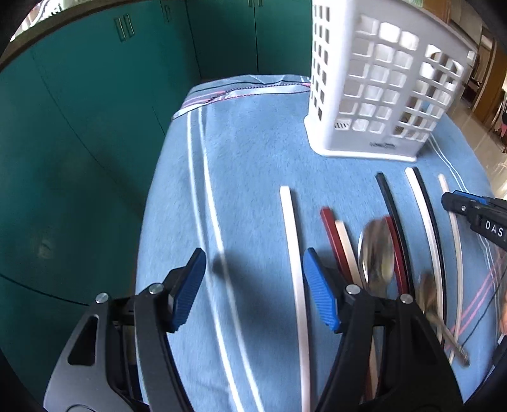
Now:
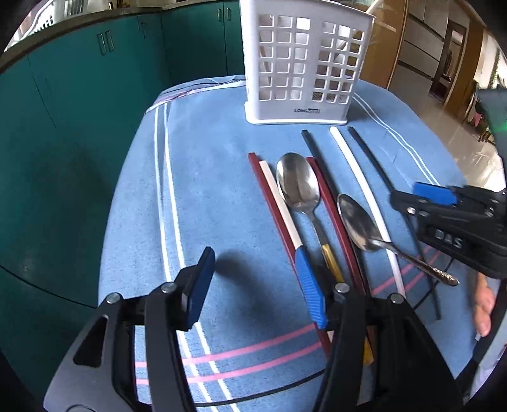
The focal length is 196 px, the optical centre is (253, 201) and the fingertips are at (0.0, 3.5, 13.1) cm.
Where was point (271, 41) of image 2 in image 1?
[366, 56]
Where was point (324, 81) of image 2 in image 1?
[410, 115]
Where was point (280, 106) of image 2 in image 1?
[356, 137]
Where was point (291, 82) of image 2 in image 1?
[375, 112]
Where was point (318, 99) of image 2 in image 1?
[397, 134]
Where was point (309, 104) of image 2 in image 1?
[387, 138]
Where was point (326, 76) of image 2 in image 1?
[414, 110]
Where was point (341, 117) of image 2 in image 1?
[413, 154]
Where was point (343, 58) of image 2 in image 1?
[435, 92]
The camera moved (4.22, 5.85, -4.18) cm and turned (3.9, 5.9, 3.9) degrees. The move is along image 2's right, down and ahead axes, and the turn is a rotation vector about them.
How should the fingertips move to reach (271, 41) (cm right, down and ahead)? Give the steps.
In image 1: (366, 56)
Lens distortion: too large to triangulate
Depth: about 14.1 cm
Right of the camera: about 1.7 cm
Down from the camera: about -15.3 cm
From the fingertips = (right, down, depth) - fingertips = (1.7, -15.3, 14.1) - (0.0, 3.5, 13.1) = (1.7, -18.8, 1.0) cm
Between the fingers? no
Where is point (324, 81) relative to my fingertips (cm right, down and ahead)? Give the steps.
In image 1: (410, 115)
Lens distortion: too large to triangulate
Depth: about 18.0 cm
Right of the camera: about 8.1 cm
Down from the camera: about -13.5 cm
From the fingertips = (right, down, depth) - fingertips = (8.1, -13.5, 18.0) - (0.0, 3.5, 13.1) = (8.1, -17.0, 4.9) cm
Between the fingers? no
